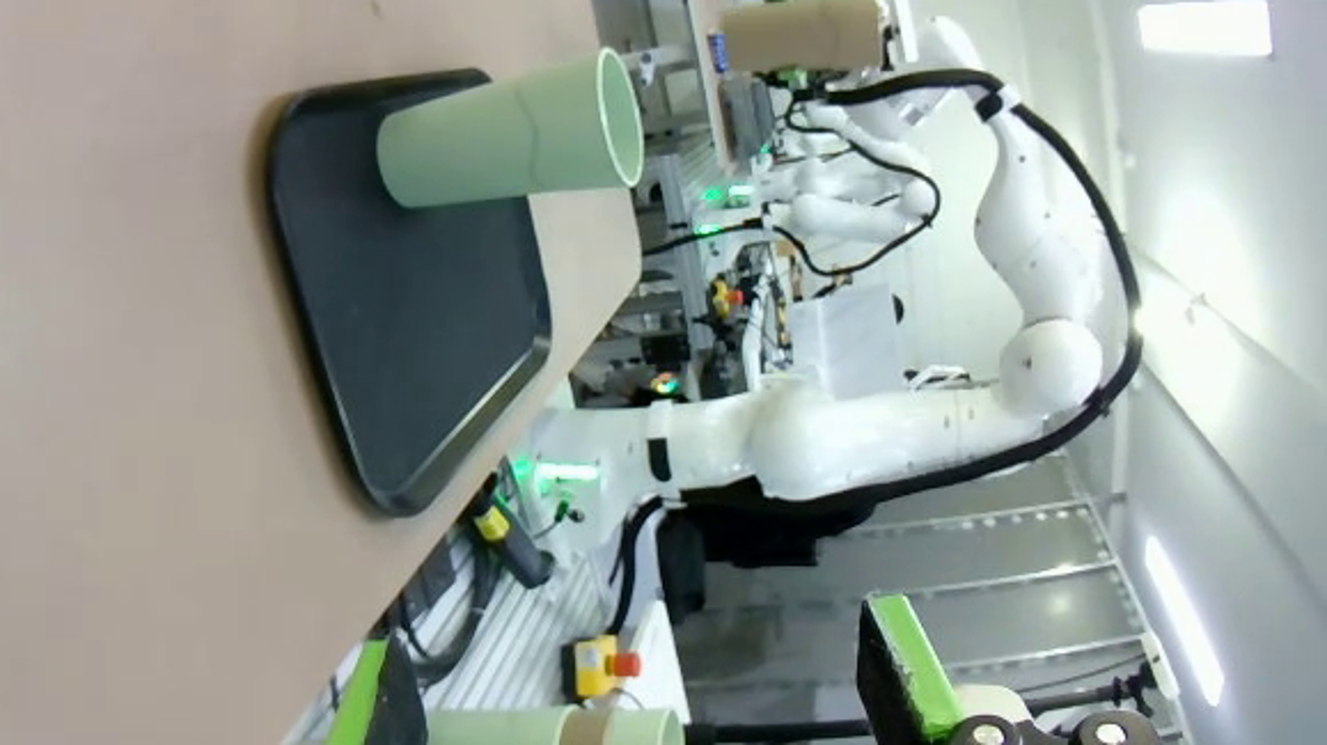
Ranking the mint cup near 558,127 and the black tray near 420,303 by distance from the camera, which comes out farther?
black tray
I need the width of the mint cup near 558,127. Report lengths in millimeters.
71
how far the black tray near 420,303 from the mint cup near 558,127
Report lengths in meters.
0.165
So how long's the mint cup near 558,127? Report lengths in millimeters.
170
